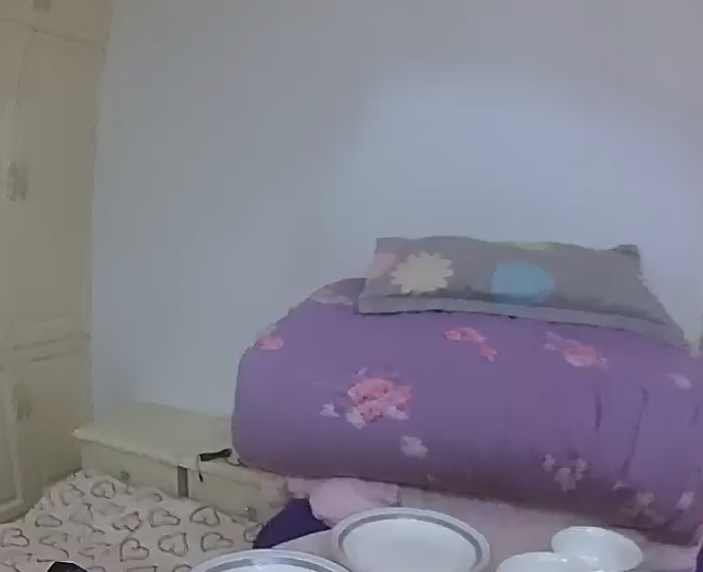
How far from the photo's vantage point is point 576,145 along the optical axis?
1154 mm

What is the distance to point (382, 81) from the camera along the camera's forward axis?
129.6 cm

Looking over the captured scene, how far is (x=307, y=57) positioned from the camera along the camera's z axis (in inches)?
53.44

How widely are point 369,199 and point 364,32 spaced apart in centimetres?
41.6

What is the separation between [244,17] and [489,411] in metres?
1.209

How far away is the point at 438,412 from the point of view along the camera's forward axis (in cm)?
73.3

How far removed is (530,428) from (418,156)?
743mm

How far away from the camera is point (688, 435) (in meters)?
0.666

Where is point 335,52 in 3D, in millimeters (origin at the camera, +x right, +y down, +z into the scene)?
(-31, -572, 1332)

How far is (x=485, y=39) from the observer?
1207mm

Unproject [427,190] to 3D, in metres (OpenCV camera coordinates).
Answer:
(0.168, -0.214, 1.273)

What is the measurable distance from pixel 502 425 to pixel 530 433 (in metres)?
0.038

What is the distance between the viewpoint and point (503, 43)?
1.195 metres

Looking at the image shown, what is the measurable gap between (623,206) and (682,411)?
57.0cm

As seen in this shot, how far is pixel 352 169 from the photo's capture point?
133.3cm

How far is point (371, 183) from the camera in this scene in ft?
4.329

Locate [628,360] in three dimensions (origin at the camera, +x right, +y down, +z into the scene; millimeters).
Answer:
(385, 87, 741)

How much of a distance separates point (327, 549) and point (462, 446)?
238 millimetres
